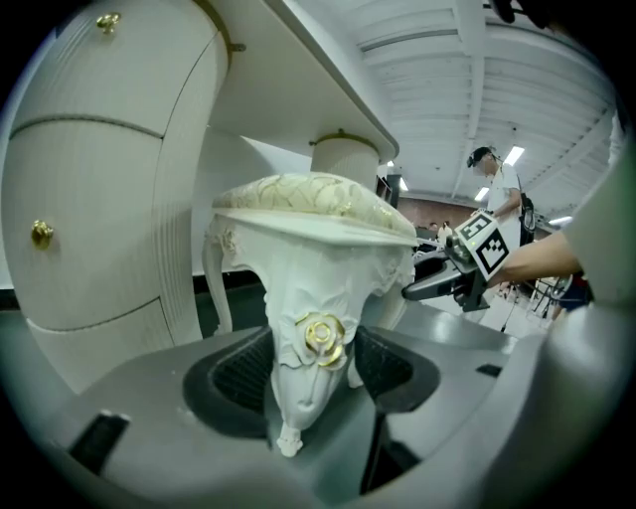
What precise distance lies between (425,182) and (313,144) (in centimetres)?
566.7

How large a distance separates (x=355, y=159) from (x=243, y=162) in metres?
0.501

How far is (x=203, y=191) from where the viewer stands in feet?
1.670

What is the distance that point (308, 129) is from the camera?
0.460m

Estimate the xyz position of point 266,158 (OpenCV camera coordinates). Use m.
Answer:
(-0.256, -0.480, 0.665)

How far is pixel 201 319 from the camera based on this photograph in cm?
43.6

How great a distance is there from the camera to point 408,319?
67.1cm

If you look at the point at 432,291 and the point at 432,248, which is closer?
the point at 432,291

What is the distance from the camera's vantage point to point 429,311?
74.6cm

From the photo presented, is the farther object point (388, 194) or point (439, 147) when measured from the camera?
point (439, 147)

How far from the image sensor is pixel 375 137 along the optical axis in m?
0.429

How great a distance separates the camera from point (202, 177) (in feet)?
1.600

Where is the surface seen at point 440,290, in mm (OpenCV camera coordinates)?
(178, 55, 176)

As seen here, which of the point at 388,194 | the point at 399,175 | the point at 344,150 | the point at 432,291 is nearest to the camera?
the point at 432,291

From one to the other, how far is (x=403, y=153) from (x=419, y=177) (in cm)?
158.1

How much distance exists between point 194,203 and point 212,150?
0.774 feet

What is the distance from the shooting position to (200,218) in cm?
53.0

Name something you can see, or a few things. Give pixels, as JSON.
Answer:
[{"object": "distant person", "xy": [502, 189]}]
